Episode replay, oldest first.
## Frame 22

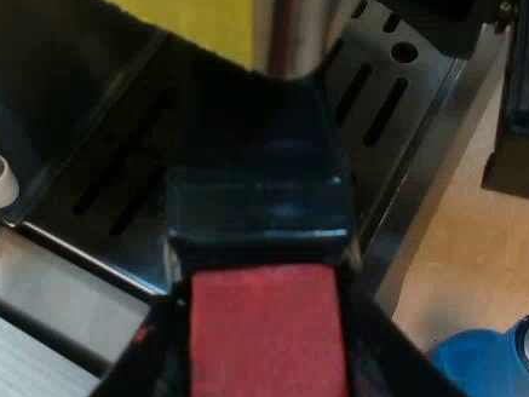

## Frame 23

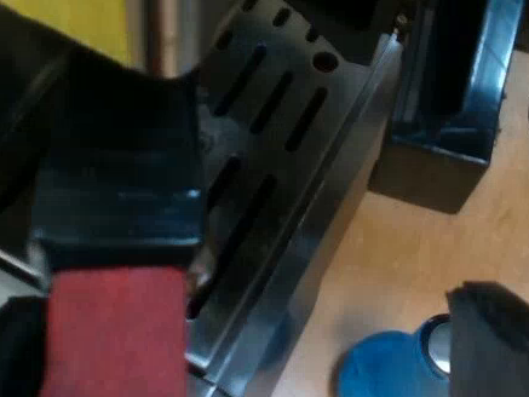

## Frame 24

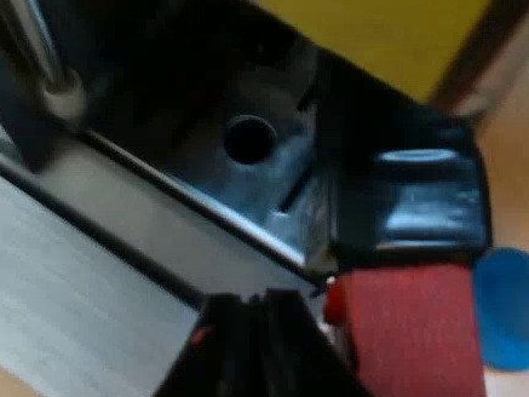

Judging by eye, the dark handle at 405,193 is 15.8 centimeters from the camera.
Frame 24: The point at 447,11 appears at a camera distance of 7.6 centimeters.
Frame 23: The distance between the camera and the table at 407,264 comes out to 33.5 centimeters.
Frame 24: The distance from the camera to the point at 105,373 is 24.1 centimeters.
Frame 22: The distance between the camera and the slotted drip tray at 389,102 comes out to 29.3 centimeters.
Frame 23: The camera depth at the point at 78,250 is 9.9 centimeters.
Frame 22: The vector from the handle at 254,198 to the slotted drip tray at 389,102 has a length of 20.5 centimeters.
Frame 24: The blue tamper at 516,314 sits 27.9 centimeters from the camera.
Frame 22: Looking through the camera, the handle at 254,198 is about 9.8 centimeters away.
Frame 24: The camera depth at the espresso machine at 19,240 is 25.1 centimeters.
